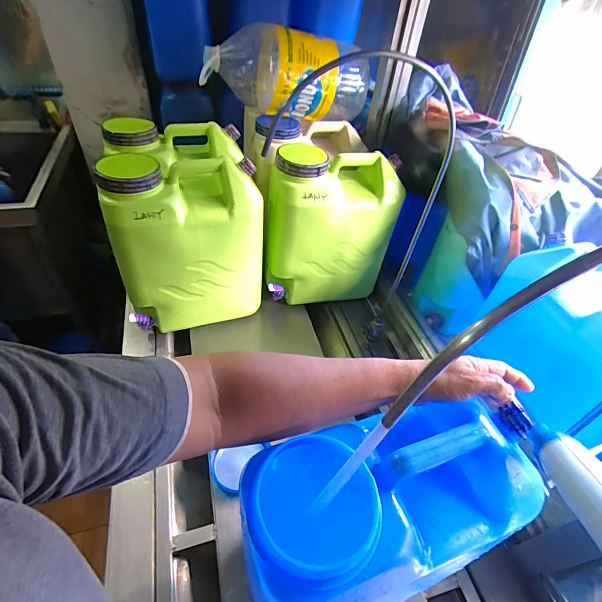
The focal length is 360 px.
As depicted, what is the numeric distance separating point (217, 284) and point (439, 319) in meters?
0.649

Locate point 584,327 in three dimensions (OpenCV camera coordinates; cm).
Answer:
(50.4, 4.6, 64.7)

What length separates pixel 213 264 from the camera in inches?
33.40

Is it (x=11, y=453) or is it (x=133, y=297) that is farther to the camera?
(x=133, y=297)

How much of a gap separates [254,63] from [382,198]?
53.4 cm

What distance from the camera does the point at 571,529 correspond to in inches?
22.04

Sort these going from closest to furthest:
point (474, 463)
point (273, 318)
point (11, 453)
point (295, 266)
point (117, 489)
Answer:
point (11, 453), point (474, 463), point (117, 489), point (295, 266), point (273, 318)

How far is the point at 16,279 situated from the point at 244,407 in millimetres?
1153

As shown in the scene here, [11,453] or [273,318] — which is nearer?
[11,453]

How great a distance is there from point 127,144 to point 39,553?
36.19 inches

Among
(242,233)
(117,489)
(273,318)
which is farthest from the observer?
(273,318)

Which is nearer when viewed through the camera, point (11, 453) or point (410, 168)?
point (11, 453)

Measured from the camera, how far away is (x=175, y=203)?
2.439ft

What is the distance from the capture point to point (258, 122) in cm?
100.0

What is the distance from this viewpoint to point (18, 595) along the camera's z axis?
200 millimetres

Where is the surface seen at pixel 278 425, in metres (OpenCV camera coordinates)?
(-0.023, 0.125, 0.364)

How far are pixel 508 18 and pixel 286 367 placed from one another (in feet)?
4.263

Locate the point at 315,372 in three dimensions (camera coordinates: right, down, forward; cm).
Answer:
(1.5, 7.6, 38.2)

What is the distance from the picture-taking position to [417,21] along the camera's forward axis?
908 mm

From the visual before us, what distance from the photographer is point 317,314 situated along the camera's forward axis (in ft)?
3.674

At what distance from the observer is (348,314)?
1120 mm

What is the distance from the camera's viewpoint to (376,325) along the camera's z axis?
1023 mm

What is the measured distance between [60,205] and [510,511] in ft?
5.302
